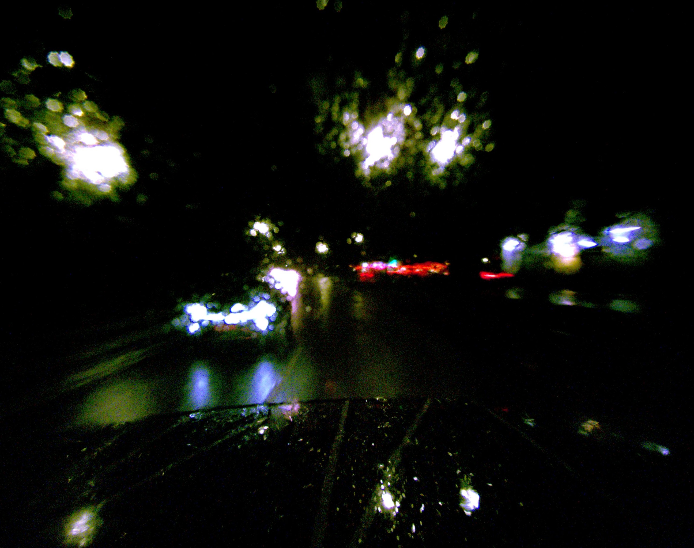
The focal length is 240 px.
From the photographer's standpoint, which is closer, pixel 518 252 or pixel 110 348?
pixel 110 348

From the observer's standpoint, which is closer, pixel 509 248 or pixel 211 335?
pixel 211 335

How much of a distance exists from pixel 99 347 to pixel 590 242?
4074 cm

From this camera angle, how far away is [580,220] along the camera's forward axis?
1465 centimetres

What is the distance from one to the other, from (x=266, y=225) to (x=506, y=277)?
27.2 m

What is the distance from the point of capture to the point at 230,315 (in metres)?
5.30

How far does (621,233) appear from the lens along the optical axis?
25.1m

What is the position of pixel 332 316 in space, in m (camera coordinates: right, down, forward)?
(-0.61, 1.56, 9.49)

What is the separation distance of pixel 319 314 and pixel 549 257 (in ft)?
119

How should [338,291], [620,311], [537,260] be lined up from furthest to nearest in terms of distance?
[537,260], [338,291], [620,311]

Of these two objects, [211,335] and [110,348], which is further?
[110,348]

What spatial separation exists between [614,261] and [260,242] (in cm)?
3995

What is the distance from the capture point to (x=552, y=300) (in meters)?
11.3

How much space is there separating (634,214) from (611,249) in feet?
62.3

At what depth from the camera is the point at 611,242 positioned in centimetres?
2586

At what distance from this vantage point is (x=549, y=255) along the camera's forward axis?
32615mm

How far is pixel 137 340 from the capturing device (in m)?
7.08

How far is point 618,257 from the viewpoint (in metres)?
25.3

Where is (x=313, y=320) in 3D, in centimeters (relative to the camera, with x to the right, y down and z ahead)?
(-126, 161, 889)

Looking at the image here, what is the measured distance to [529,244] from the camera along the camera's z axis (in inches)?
1394

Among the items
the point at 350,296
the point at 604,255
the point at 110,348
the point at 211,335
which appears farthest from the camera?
the point at 604,255

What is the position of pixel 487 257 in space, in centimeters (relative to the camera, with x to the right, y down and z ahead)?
(1292, -175, 2260)

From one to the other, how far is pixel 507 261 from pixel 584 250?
8955 mm
